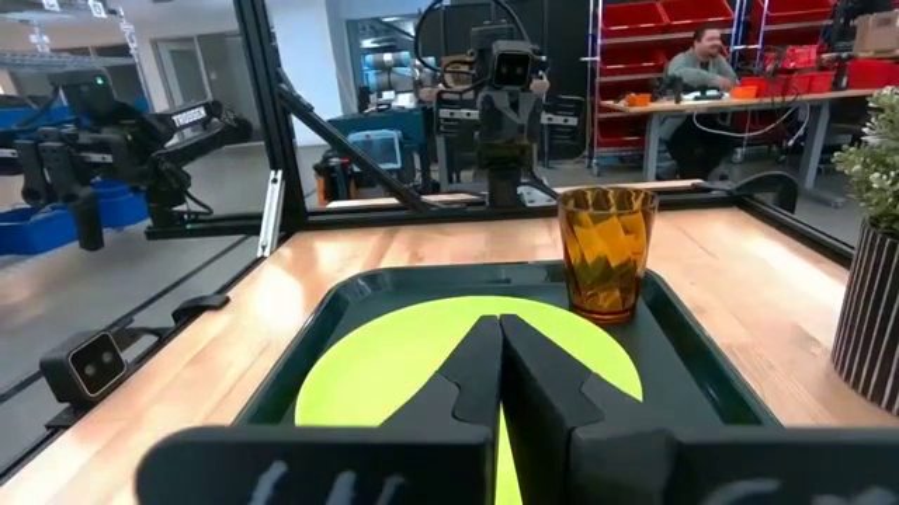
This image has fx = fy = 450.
How much is the width of the cup? 70 millimetres
What is the true length of the cup, not its size in pixels? 126 millimetres
How do the tray at pixel column 694, row 386 and the cup compare, which is closer to the camera? The tray
